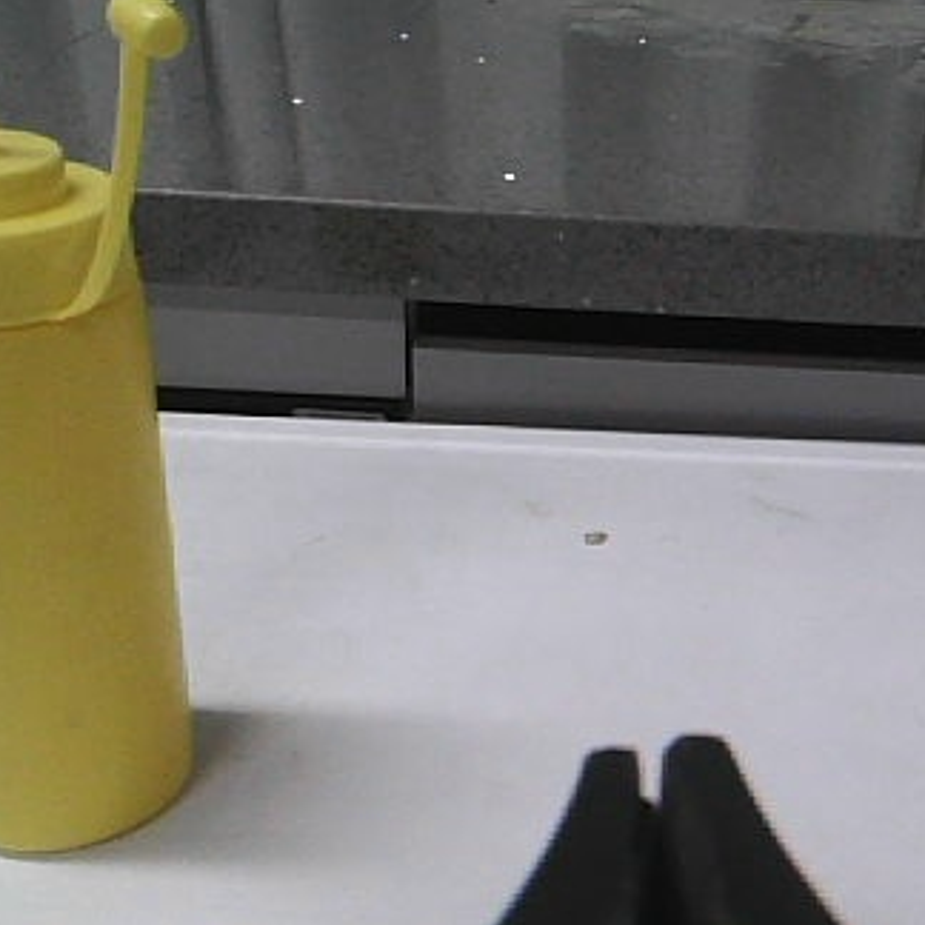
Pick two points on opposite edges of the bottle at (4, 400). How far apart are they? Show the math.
Physical size ≈ 17.7 cm
Opposite edges: (2, 130), (8, 853)
Apparent size = √((8 - 2)² + (853 - 130)²) = 723 px
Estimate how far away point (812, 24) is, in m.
0.984
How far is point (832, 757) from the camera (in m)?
0.411
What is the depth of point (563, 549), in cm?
51.0
